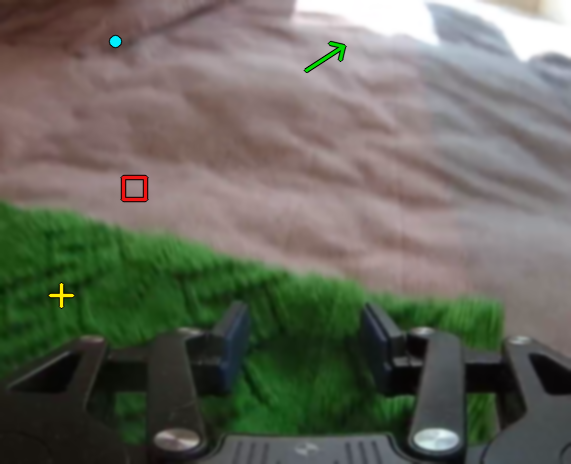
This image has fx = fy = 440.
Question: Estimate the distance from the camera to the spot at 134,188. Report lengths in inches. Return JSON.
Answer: {"value_in": 11.0}

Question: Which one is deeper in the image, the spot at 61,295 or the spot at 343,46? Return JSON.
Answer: {"value": "spot at 343,46"}

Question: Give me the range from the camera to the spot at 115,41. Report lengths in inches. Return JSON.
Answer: {"value_in": 22.2}

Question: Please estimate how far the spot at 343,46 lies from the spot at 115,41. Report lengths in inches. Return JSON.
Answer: {"value_in": 13.0}

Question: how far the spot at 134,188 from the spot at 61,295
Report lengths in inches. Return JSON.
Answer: {"value_in": 5.5}

